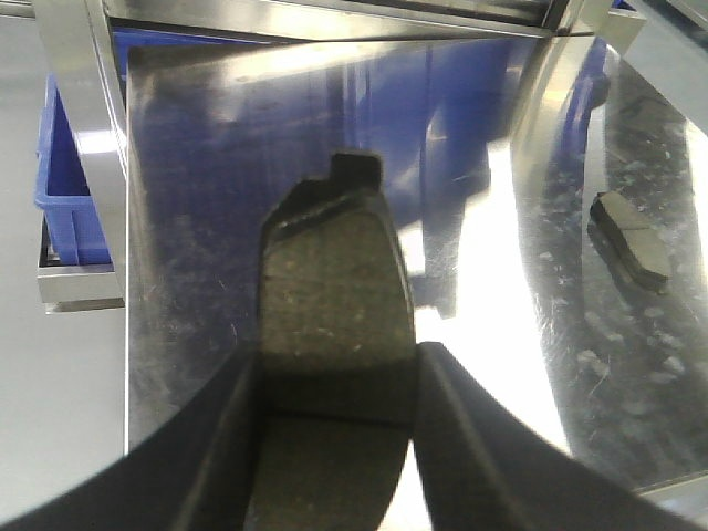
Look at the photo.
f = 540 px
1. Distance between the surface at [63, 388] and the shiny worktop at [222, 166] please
893 millimeters
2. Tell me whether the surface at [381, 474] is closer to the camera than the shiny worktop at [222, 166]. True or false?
True
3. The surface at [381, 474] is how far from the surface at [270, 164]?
407 millimeters
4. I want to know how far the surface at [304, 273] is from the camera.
109 millimeters
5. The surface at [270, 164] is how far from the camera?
499 millimeters
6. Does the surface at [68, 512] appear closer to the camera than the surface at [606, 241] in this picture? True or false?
True
